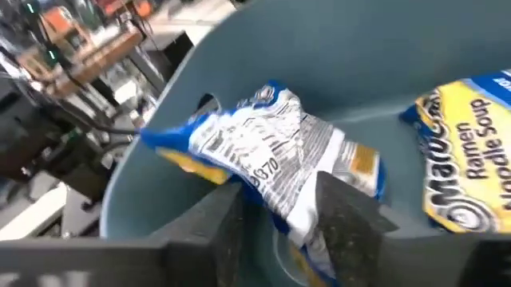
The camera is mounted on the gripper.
Measured in the wrist cam image, the blue packet @ [267, 155]'s vertical distance from the end effector's aim line is 0.013 meters up.
In camera coordinates, the blue packet @ [267, 155] has a depth of 0.107 meters.
The TCP must translate sideways to align with the blue packet @ [267, 155], by 0.006 meters to the left.
